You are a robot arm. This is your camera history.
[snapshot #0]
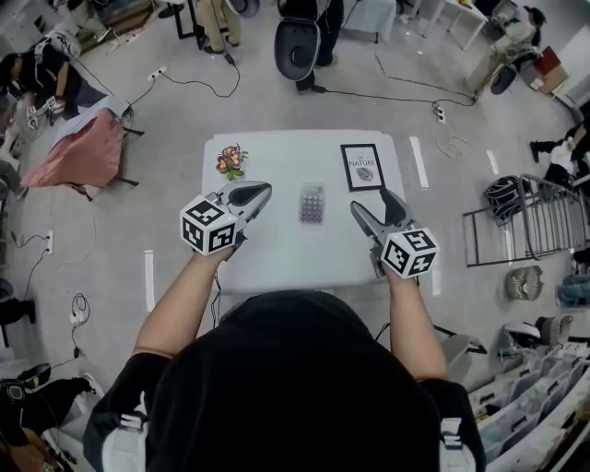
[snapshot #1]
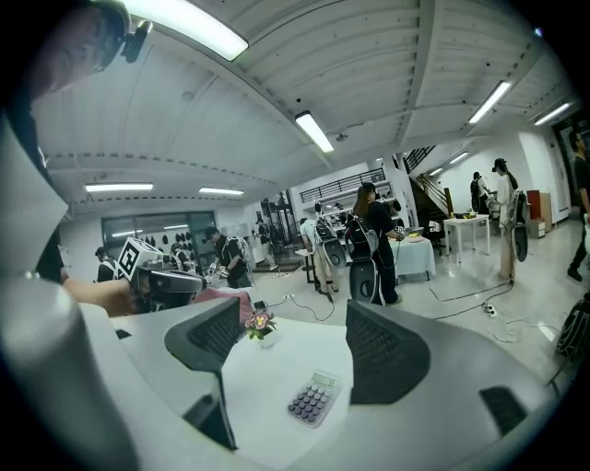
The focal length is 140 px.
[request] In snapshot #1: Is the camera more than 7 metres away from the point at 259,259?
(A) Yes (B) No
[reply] (B)
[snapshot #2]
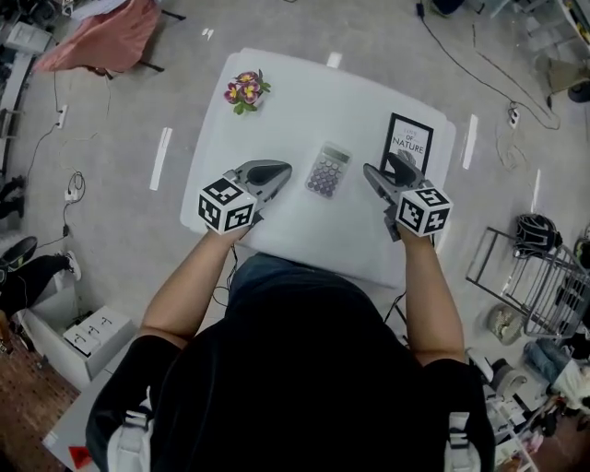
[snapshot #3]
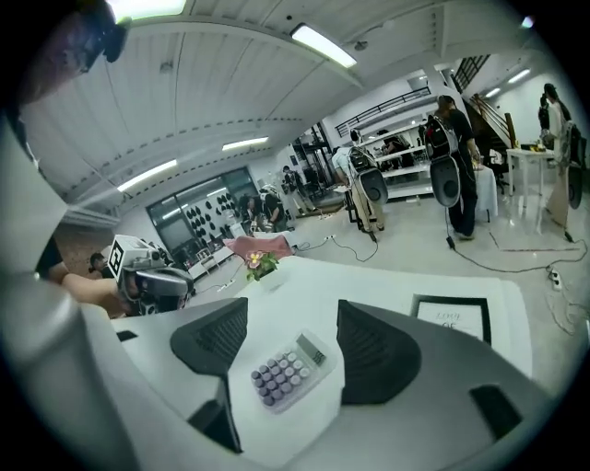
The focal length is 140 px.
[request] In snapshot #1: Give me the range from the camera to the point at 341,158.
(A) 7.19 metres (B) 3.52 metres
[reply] (B)
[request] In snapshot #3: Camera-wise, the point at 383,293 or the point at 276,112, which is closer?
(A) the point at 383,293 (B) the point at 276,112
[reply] (A)
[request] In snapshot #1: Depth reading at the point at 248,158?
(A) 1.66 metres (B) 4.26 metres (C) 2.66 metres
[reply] (C)
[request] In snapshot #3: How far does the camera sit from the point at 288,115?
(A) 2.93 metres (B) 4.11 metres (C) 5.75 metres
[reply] (A)
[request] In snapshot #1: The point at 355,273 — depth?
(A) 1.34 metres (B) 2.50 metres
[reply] (A)
